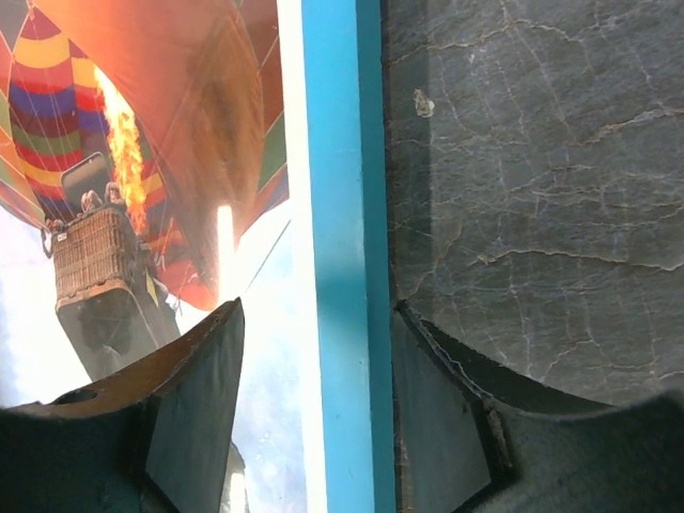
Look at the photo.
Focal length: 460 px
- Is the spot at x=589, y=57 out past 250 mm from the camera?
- No.
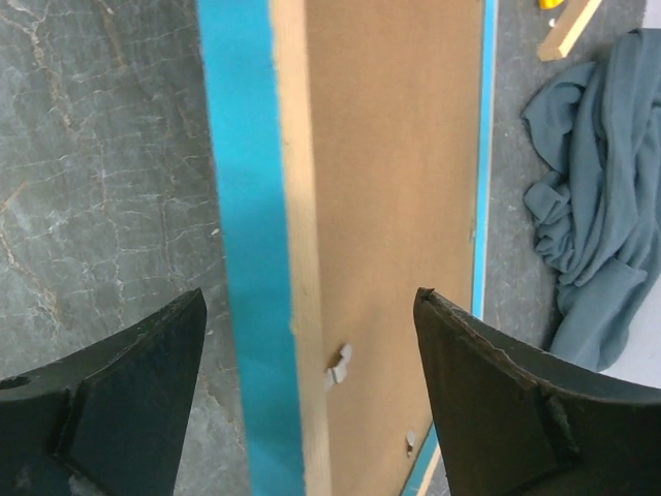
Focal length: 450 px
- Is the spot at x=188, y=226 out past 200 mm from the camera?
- Yes.
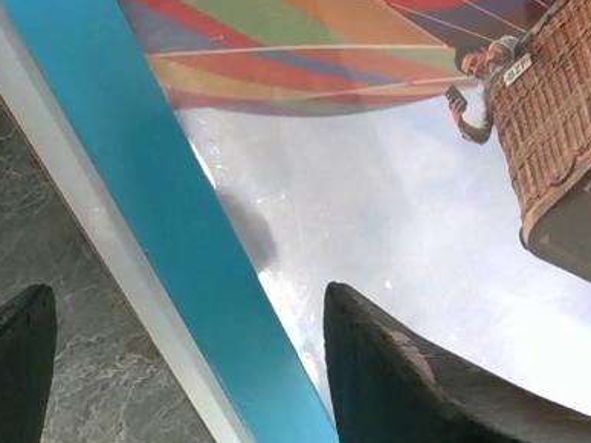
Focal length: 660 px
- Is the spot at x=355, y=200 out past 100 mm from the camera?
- Yes.
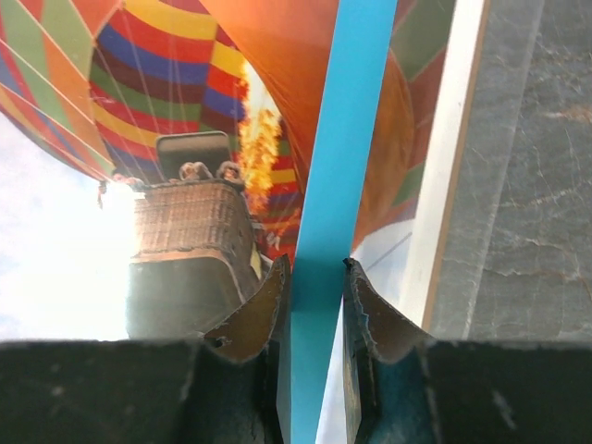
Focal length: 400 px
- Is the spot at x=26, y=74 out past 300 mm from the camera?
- No.
